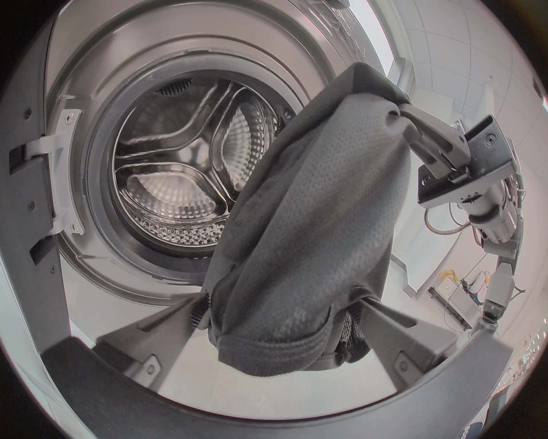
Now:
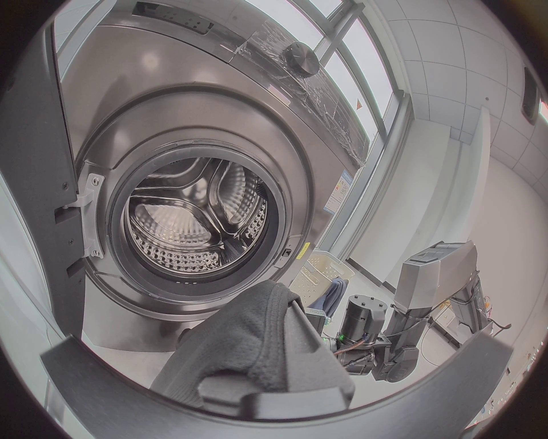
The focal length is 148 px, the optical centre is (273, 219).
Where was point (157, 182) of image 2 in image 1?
[151, 145]
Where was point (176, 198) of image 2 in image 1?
[173, 162]
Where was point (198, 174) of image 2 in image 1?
[198, 131]
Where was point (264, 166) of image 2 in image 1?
[295, 94]
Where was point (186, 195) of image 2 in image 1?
[186, 161]
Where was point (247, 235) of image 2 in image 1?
hidden
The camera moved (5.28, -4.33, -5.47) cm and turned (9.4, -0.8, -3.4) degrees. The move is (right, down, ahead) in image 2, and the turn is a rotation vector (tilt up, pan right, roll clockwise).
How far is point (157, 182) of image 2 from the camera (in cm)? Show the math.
Same point in image 1: (151, 145)
Lens distortion: too large to triangulate
Estimated depth ≈ 37.7 cm
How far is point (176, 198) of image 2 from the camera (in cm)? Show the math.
Same point in image 1: (173, 162)
Lens distortion: too large to triangulate
Estimated depth ≈ 42.7 cm
